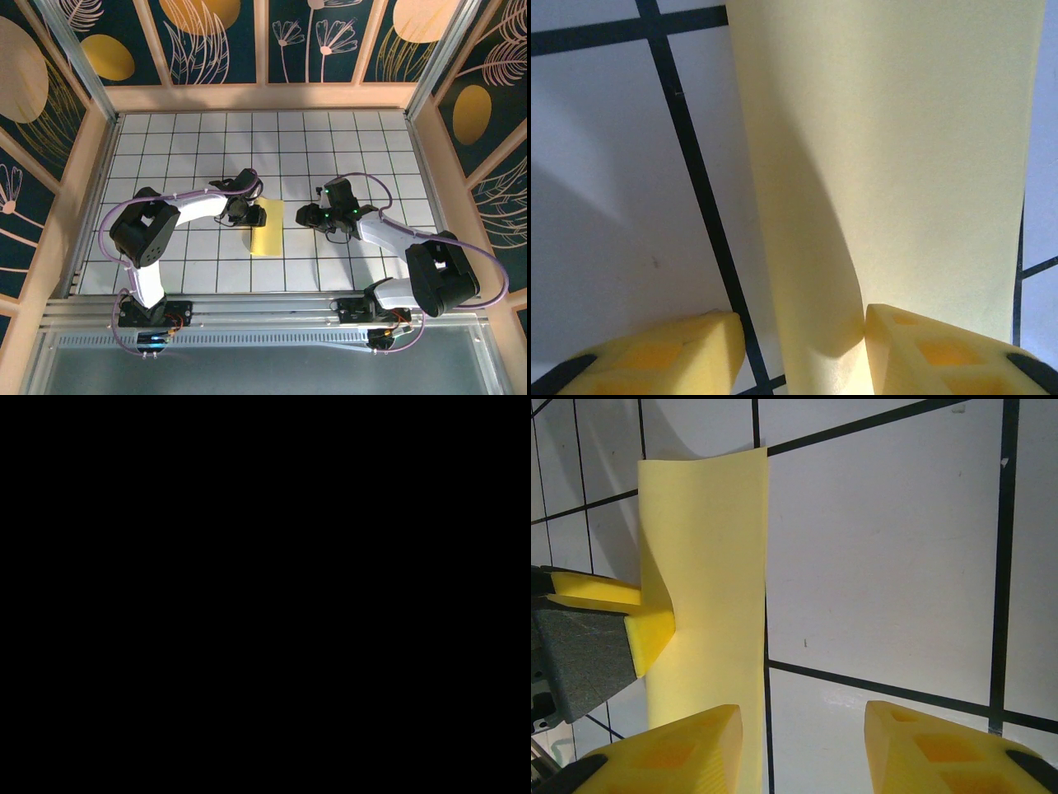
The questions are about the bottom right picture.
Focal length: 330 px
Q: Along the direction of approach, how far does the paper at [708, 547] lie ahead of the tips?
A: The approach depth from the fingertips to the paper at [708, 547] is about 107 mm.
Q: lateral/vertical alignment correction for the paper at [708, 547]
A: The gripper is lined up with the paper at [708, 547] once it moves 50 mm to the left and 18 mm up.
